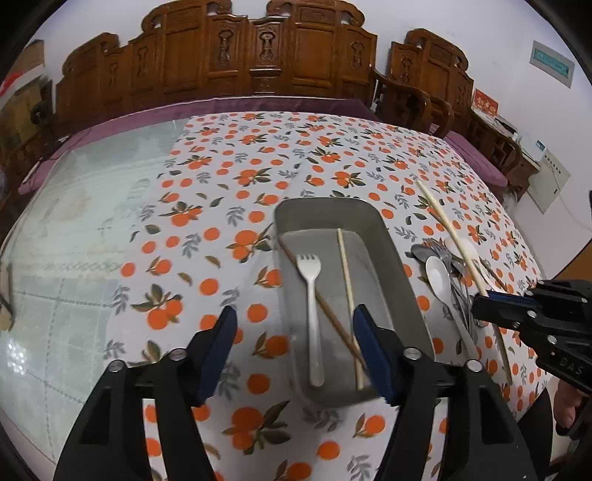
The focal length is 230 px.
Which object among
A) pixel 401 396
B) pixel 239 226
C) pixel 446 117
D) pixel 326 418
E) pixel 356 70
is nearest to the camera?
pixel 401 396

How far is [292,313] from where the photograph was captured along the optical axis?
224 mm

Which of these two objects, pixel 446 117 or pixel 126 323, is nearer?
pixel 126 323

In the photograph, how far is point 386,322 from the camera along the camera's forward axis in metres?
0.228

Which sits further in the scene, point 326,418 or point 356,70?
point 356,70

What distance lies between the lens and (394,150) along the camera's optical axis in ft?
1.573

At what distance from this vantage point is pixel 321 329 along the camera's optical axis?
21.7cm

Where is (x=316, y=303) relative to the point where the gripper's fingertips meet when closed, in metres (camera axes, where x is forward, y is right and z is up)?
(0.102, 0.022, -0.019)

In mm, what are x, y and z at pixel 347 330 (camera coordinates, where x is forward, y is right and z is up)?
(218, 53, -80)

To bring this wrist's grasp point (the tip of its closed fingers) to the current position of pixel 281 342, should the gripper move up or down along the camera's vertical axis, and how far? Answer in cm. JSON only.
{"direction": "down", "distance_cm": 5.3}

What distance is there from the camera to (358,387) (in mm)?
183

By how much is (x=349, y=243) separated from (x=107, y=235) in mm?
360

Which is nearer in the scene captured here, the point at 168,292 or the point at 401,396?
the point at 401,396

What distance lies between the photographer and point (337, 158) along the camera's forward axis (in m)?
0.413

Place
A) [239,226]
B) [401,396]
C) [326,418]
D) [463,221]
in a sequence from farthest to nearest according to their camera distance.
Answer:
1. [463,221]
2. [239,226]
3. [326,418]
4. [401,396]

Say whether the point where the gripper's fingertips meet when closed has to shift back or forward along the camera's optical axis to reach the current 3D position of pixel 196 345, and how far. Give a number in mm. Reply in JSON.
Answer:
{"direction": "back", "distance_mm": 46}

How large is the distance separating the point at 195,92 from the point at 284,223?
3.801 feet

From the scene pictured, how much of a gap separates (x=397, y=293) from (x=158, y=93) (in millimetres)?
1410

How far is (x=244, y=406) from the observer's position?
16.7cm

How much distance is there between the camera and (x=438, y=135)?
70.7 cm

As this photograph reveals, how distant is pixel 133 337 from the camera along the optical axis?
0.185 meters

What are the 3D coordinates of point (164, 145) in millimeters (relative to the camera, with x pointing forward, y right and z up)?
(410, -297, 241)

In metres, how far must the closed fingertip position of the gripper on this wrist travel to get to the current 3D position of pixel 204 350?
0.062

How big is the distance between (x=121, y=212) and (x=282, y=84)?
107.2 cm

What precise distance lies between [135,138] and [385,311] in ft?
2.209

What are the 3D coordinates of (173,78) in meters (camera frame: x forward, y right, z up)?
(0.821, -0.658, 0.933)

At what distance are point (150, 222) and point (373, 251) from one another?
0.306 meters
